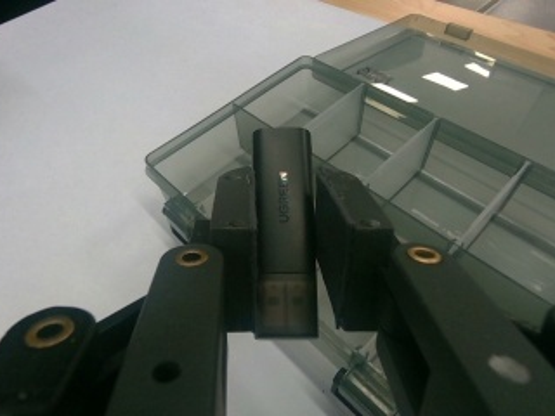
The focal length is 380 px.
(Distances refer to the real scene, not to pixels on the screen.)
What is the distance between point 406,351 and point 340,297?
0.057 ft

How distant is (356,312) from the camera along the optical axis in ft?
0.268

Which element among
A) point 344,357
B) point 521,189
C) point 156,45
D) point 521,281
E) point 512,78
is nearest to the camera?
point 344,357

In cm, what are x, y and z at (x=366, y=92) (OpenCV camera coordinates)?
(5.3, -7.0, 23.0)

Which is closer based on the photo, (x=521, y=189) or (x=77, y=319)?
(x=77, y=319)

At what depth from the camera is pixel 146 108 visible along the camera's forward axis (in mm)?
296

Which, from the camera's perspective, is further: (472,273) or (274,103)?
(274,103)

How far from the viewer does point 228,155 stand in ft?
0.800

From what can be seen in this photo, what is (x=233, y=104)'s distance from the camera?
0.222 meters

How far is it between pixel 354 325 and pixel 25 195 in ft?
0.828

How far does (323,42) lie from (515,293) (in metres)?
0.264

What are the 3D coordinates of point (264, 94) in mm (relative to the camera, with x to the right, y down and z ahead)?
(-9, -71, 237)

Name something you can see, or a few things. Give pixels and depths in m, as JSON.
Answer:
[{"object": "black USB stick", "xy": [285, 227], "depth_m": 0.098}]

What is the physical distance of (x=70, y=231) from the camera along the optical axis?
0.226m

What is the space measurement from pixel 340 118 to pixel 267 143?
0.133 metres

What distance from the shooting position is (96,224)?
22.9cm

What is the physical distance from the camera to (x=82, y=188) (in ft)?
0.812

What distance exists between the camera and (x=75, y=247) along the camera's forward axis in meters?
0.220
